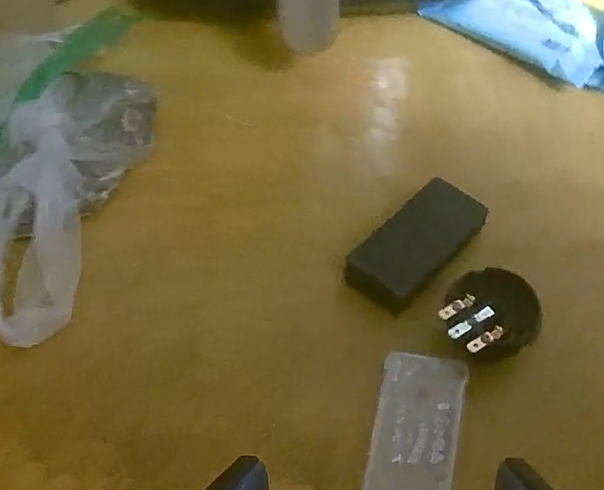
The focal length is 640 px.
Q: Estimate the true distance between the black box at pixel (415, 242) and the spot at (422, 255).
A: 7 mm
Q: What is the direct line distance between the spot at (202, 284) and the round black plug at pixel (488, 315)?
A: 125 mm
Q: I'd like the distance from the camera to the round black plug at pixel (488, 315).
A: 248 mm
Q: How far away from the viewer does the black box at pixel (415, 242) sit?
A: 277 mm
